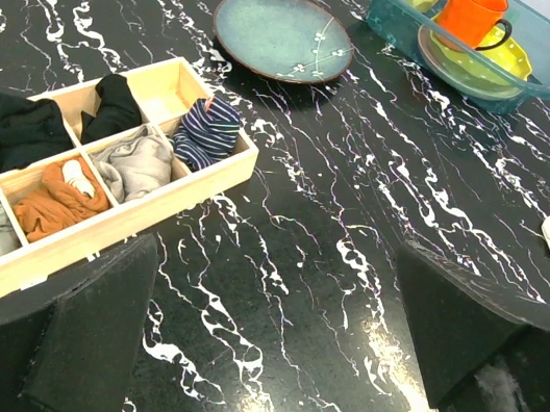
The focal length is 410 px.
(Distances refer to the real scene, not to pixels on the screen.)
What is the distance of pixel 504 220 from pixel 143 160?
0.463 meters

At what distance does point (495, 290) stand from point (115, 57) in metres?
0.545

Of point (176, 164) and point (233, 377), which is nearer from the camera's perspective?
point (233, 377)

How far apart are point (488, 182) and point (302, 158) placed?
274 millimetres

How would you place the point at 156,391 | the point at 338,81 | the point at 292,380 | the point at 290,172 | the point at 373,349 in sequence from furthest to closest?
the point at 338,81 > the point at 290,172 > the point at 373,349 > the point at 292,380 > the point at 156,391

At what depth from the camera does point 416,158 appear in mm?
557

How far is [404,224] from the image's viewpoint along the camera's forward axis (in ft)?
1.614

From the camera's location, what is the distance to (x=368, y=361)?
0.396 m

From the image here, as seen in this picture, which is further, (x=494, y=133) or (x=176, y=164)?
(x=494, y=133)

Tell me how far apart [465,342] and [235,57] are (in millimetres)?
509

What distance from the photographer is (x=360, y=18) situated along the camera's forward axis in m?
0.710

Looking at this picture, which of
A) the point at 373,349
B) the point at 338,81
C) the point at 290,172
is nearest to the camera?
the point at 373,349

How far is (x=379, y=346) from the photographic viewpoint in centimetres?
40.6

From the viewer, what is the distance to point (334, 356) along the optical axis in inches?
15.40

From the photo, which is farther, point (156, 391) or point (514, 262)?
point (514, 262)

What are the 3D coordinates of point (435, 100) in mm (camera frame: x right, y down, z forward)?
(257, -169, 635)

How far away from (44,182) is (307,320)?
0.275m

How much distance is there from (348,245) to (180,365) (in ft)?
0.709

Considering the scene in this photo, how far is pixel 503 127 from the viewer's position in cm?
64.2

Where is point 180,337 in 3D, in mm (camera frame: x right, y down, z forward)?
(-84, 118, 368)

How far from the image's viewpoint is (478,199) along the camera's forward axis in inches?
21.41

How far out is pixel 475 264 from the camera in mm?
487

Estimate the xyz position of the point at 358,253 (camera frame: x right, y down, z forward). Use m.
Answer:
(0.094, 0.053, 0.456)
